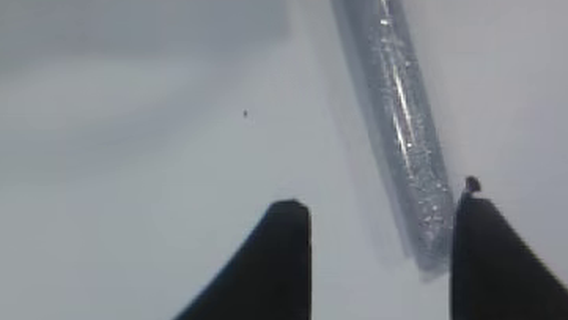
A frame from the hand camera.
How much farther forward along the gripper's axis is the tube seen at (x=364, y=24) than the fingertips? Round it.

Roughly 7 cm

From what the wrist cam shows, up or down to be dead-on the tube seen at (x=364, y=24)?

Up

